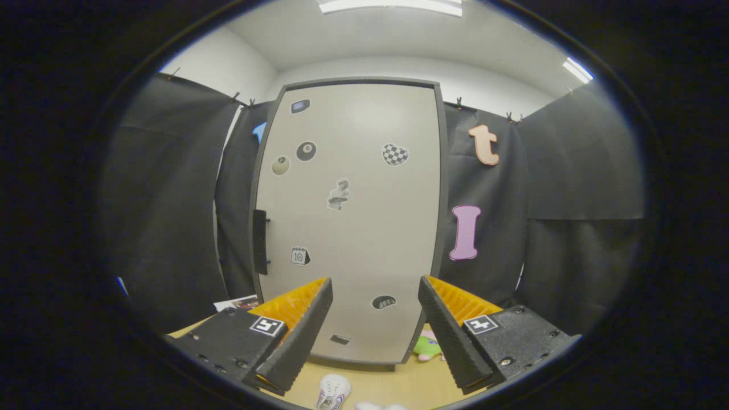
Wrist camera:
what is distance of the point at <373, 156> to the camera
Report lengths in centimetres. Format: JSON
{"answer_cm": 37.7}
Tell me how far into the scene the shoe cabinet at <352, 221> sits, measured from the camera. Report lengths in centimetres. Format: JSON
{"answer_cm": 38.1}
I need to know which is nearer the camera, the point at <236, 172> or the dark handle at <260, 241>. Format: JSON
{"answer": "dark handle at <260, 241>"}
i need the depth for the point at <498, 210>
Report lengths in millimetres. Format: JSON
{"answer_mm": 879}
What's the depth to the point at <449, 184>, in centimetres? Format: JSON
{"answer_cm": 97.3}
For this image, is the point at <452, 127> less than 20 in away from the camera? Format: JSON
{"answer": false}
